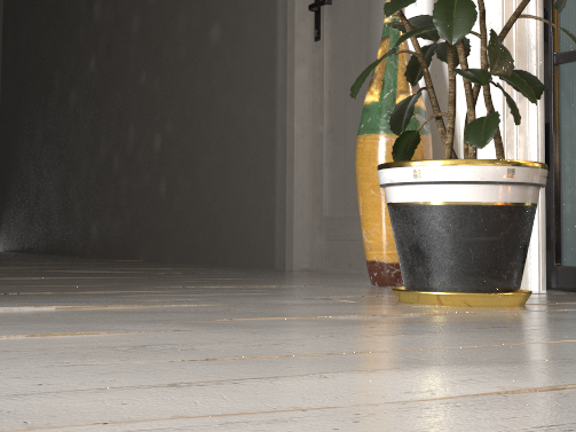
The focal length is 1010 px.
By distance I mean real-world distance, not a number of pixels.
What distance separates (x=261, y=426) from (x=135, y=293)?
1.63 metres

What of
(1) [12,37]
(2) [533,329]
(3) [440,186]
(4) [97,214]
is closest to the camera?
(2) [533,329]

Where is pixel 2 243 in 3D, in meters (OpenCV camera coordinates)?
(-2.25, 0.22, 7.89)

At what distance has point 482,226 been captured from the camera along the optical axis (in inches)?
81.6

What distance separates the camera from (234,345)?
4.15 feet

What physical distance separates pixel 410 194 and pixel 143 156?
3.58m

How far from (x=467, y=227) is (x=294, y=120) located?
7.44 feet

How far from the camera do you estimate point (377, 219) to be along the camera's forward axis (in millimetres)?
2802

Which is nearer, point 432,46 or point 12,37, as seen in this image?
point 432,46

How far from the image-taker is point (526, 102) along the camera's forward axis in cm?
285

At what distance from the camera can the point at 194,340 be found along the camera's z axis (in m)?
1.32

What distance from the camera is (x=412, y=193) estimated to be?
83.1 inches

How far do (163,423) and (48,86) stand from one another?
6.56 metres

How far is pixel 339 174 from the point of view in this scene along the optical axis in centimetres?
413

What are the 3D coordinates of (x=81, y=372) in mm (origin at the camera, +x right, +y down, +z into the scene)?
(-201, 152, 982)

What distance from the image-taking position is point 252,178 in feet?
14.7

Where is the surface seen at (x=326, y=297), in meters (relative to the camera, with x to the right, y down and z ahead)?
(0.09, 0.18, 2.34)

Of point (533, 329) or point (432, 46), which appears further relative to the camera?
point (432, 46)

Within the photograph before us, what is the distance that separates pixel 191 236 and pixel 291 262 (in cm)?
88

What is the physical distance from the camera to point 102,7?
6.13m

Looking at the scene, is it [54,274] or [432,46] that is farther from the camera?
[54,274]

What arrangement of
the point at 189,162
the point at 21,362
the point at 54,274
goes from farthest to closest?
the point at 189,162
the point at 54,274
the point at 21,362

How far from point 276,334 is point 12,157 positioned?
667 centimetres
